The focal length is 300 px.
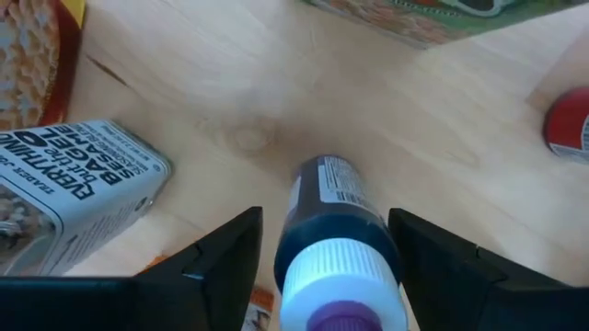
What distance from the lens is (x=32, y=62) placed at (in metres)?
0.124

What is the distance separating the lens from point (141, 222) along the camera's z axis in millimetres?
167

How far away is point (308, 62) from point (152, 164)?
8.8 cm

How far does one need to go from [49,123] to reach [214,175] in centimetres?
8.3

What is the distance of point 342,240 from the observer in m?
0.069

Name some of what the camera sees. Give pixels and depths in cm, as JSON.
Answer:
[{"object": "dark bottle", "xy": [333, 221], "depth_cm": 7.6}, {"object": "sesame seasoning jar", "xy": [79, 199], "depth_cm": 9.7}]

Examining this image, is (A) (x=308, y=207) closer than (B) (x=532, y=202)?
Yes

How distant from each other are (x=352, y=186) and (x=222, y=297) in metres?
0.056

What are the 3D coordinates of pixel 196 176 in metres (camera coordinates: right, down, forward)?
(-0.053, 0.004, 0.158)

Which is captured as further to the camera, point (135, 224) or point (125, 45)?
point (135, 224)

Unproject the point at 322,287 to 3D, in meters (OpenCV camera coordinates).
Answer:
(0.005, 0.024, 0.059)

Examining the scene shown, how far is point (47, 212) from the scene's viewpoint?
0.086 metres

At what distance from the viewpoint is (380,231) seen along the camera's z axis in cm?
7.5

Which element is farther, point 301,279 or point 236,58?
point 236,58

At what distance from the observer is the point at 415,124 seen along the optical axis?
144mm

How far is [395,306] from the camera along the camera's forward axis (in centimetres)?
5.8

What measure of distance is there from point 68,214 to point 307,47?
114mm

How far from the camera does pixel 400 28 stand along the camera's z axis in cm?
11.9
